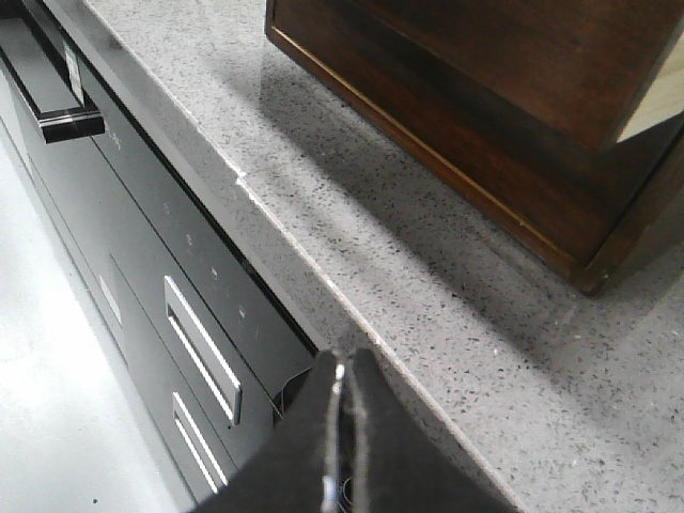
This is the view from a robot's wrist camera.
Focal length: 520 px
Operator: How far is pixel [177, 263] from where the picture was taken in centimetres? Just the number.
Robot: 53.0
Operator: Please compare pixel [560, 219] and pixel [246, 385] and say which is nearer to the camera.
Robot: pixel [560, 219]
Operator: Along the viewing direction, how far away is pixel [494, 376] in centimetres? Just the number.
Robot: 24.3
